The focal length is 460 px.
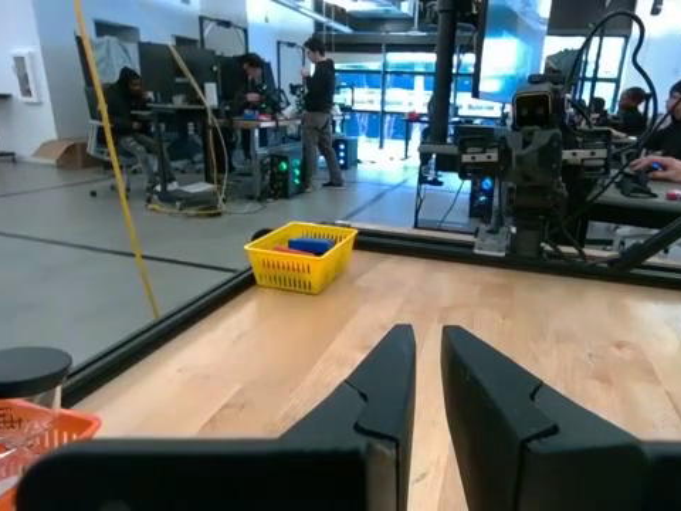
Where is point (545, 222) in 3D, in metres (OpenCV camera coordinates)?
(0.326, -0.053, 0.703)

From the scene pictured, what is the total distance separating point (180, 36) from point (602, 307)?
5157mm

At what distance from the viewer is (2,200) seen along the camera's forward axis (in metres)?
4.519

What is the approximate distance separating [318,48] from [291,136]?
2.747ft

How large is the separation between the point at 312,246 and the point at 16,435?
44.4 cm

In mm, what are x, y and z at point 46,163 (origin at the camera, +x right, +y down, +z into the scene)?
(-3584, -1120, 5968)

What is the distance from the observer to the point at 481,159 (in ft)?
1.888

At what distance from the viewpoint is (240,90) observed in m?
4.076

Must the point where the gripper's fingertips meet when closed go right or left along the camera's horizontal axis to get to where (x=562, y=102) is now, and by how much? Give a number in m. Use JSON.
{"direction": "right", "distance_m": 0.263}

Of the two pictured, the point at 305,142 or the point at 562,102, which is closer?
the point at 562,102

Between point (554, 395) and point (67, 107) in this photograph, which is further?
point (67, 107)

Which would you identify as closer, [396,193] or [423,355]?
[423,355]

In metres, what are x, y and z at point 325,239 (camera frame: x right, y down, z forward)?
(-0.021, -0.025, 0.723)

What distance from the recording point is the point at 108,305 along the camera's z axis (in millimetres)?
2482

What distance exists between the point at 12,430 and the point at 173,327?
25.0cm

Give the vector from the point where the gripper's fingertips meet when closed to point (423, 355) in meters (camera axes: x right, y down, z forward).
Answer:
(0.066, 0.083, 0.360)

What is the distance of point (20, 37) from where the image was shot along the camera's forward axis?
541.2 cm

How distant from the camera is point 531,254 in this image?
0.709 m

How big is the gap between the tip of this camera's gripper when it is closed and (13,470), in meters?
0.265

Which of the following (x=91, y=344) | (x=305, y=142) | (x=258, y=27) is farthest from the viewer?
(x=258, y=27)

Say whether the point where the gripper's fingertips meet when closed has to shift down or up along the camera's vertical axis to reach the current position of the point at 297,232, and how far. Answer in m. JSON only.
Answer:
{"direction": "up", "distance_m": 0.057}

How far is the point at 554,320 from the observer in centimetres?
54.5

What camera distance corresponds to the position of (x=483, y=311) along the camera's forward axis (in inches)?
22.36

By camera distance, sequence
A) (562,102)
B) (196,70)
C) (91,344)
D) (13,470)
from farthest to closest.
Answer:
1. (196,70)
2. (91,344)
3. (562,102)
4. (13,470)

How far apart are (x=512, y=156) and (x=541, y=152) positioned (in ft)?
0.105

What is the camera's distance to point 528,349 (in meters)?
0.478

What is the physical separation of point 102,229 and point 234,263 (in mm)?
1392
